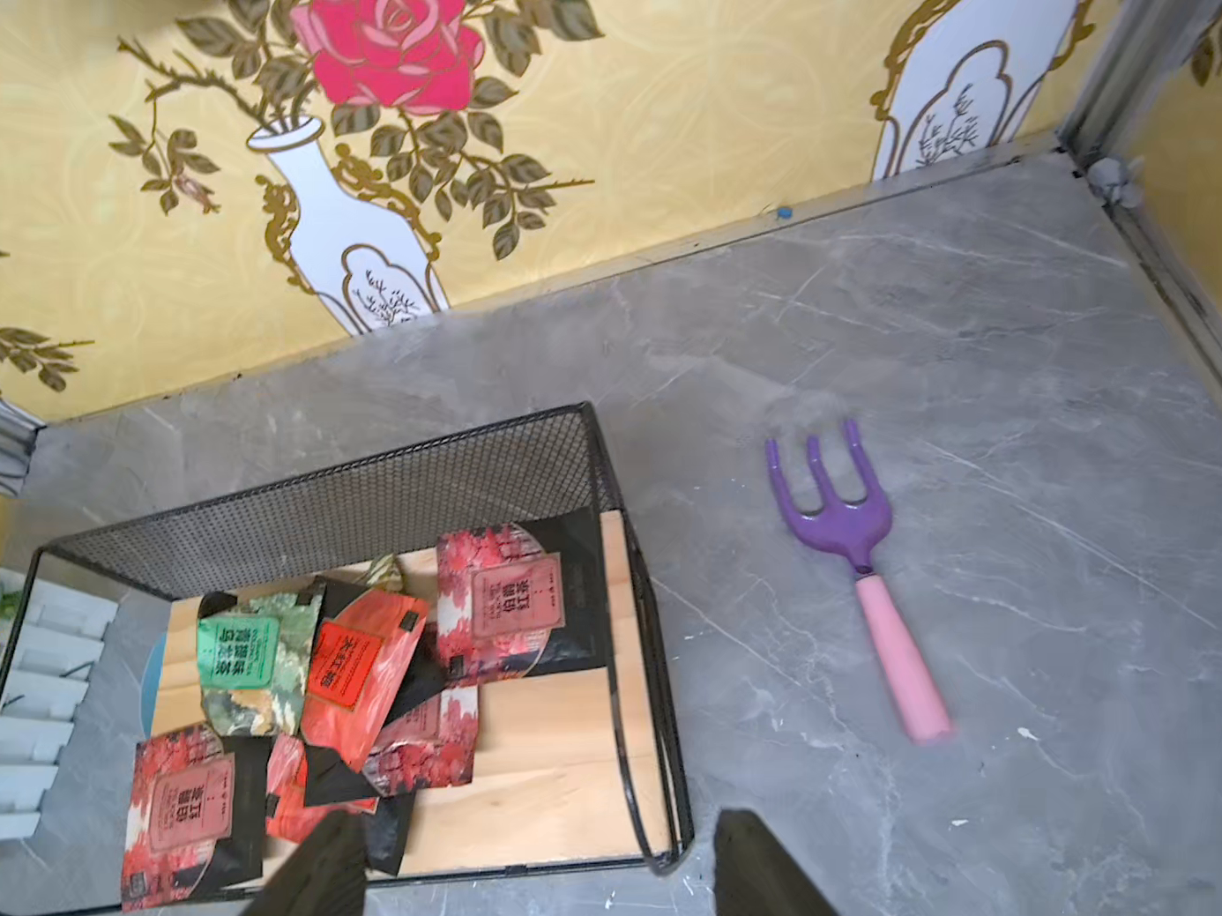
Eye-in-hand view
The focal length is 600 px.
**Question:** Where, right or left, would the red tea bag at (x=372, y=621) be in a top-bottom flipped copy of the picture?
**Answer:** left

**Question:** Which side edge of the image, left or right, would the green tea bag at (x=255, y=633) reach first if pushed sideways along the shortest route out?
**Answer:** left

